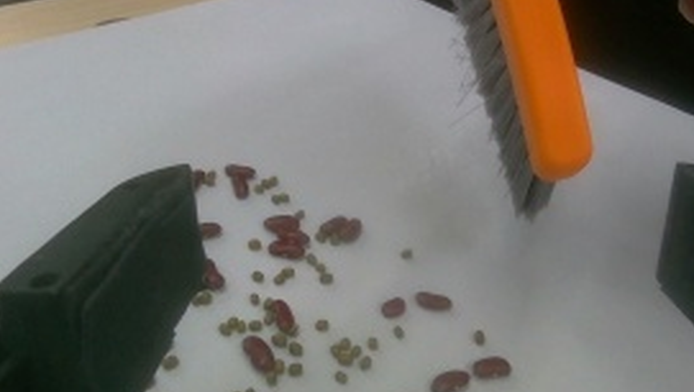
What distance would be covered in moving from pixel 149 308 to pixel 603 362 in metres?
0.221

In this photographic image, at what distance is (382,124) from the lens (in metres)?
0.357

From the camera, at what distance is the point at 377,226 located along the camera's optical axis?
0.284 m

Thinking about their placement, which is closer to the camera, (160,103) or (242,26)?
(160,103)

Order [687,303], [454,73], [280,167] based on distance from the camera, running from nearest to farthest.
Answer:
[687,303] < [280,167] < [454,73]

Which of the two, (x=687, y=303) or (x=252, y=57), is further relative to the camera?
(x=252, y=57)

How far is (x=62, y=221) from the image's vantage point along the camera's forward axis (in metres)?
0.256

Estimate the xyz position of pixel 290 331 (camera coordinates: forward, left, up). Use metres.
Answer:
(0.226, 0.022, -0.053)

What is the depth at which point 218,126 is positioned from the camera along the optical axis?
12.92 inches

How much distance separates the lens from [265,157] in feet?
1.026

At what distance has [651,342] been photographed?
253mm

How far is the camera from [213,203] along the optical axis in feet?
0.917

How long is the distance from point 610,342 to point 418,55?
0.897ft

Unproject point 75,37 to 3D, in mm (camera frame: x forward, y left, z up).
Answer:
(379, 184, 108)

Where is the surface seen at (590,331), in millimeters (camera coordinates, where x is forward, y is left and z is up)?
(252, -111, -62)

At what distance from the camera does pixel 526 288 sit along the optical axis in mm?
267

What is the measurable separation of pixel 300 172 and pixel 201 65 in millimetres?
126

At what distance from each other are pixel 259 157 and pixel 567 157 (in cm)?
18.0

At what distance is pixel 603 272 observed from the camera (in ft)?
0.928

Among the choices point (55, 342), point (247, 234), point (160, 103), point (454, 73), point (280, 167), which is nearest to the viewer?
point (55, 342)

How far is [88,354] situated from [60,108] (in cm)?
29.4

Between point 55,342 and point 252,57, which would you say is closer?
point 55,342

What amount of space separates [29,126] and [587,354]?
30.0cm
